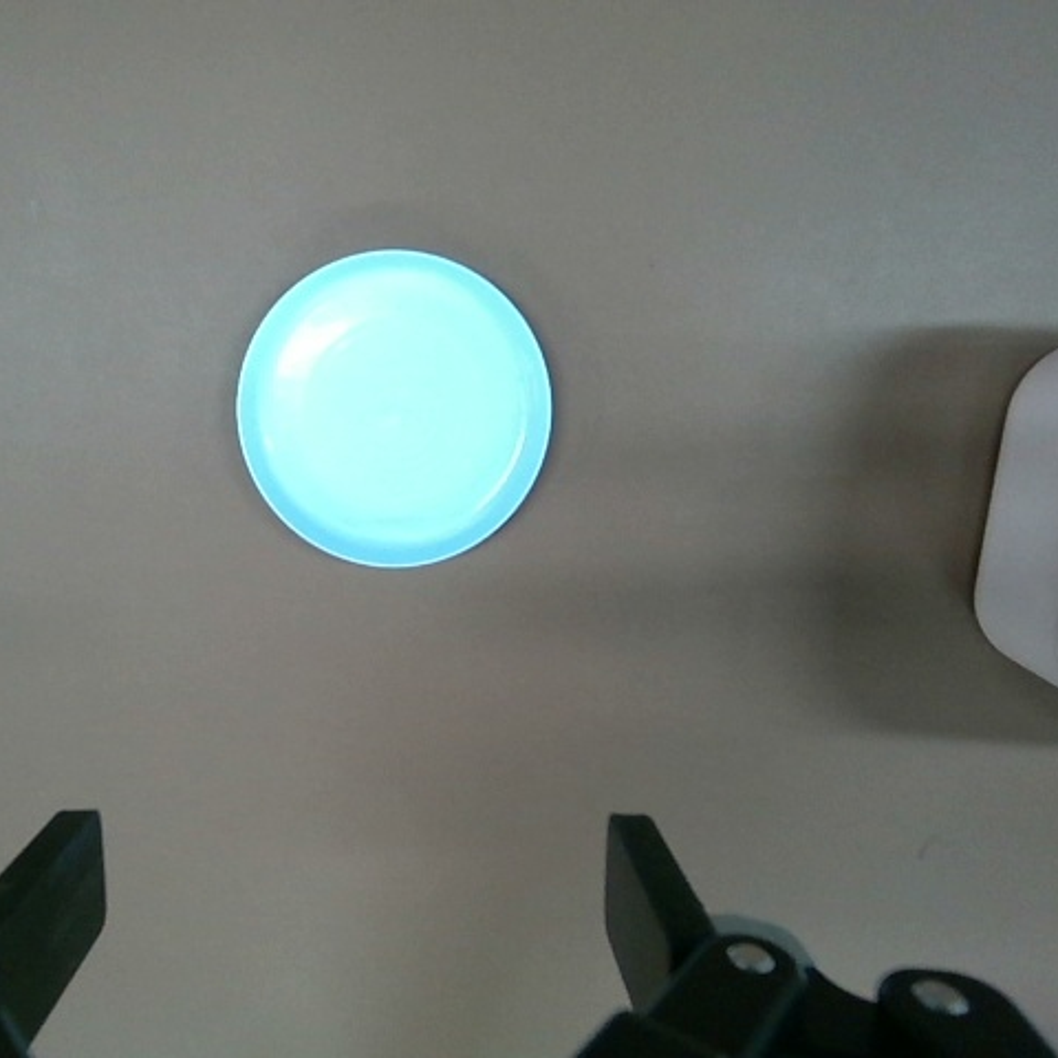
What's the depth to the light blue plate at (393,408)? About 20.2 inches.
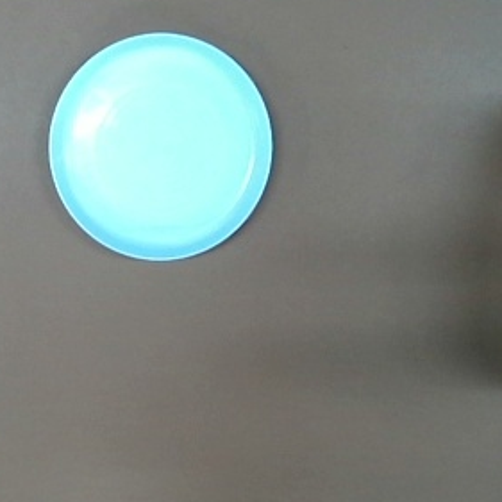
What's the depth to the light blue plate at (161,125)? About 22.9 inches.
